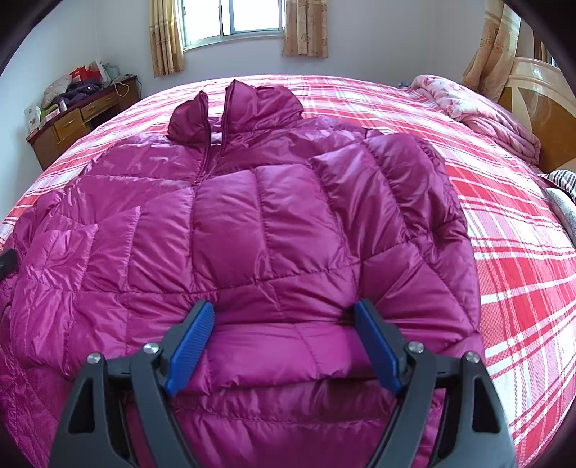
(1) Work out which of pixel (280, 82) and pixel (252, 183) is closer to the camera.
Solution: That's pixel (252, 183).
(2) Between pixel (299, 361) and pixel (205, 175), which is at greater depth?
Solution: Pixel (205, 175) is farther.
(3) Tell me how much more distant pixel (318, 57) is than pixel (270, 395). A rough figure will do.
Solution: Looks like 123 cm.
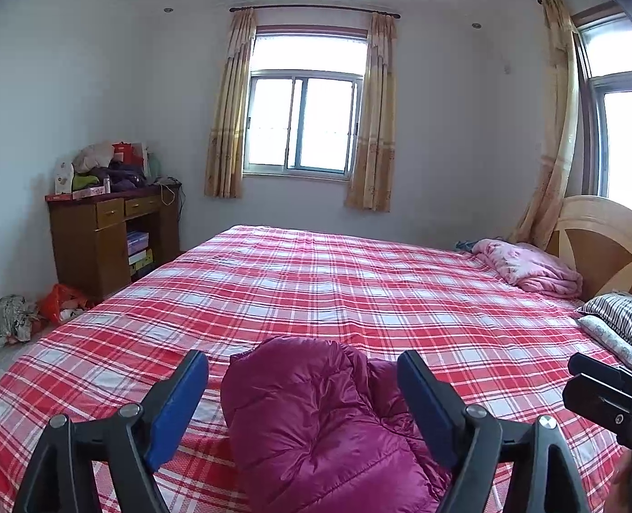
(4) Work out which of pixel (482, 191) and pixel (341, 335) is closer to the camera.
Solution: That's pixel (341, 335).
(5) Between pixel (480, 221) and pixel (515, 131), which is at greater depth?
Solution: Pixel (480, 221) is farther.
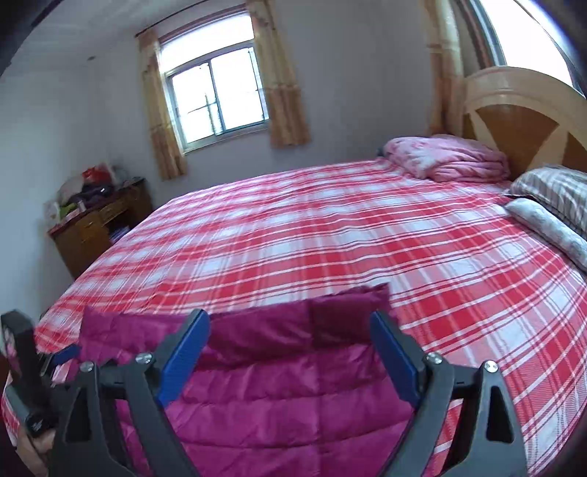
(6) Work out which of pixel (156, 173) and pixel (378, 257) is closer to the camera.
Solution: That's pixel (378, 257).
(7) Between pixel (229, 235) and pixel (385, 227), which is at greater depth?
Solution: Pixel (229, 235) is farther.
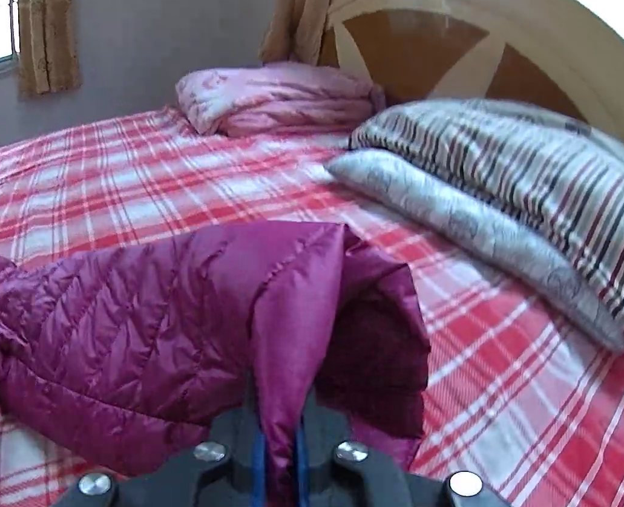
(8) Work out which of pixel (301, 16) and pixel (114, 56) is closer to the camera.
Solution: That's pixel (301, 16).
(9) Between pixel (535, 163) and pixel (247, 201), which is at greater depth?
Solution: Pixel (247, 201) is farther.
